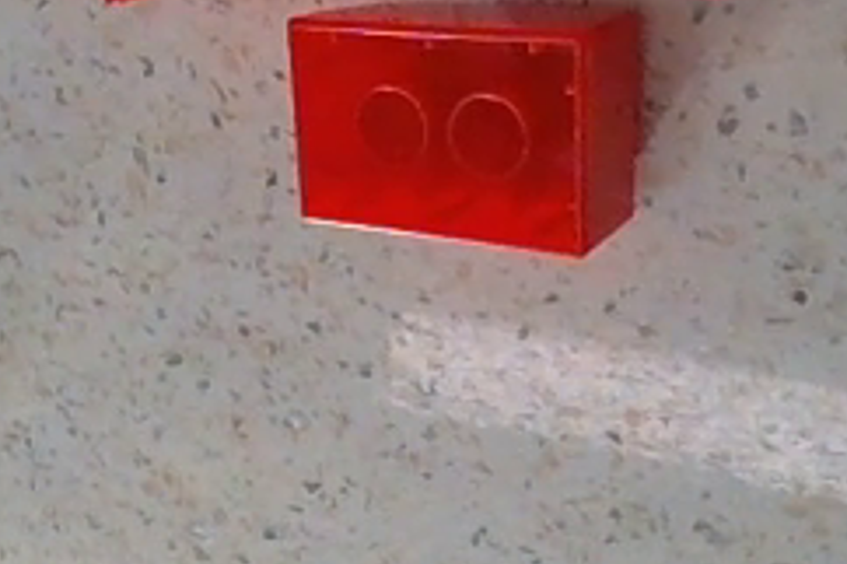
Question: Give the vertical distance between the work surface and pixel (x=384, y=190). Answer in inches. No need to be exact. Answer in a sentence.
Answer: Relative to the work surface, the height of pixel (x=384, y=190) is 1 in.

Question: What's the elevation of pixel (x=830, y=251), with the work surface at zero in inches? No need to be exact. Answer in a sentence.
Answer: Relative to the work surface, the height of pixel (x=830, y=251) is 0 in.

